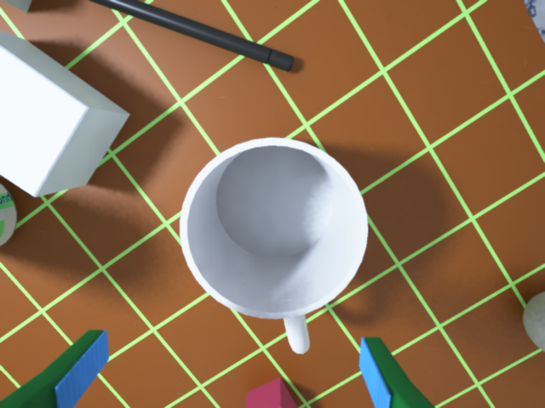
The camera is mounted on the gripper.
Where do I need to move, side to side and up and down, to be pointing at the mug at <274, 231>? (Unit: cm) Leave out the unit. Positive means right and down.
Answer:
[1.4, -0.7]
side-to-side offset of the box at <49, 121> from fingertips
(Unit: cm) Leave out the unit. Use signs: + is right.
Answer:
-9.6
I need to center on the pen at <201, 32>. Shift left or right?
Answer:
left
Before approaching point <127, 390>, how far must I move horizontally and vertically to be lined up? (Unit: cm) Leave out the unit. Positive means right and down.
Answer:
[-9.4, 11.6]
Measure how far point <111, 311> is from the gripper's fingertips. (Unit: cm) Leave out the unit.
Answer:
16.4
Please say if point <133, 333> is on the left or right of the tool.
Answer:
left
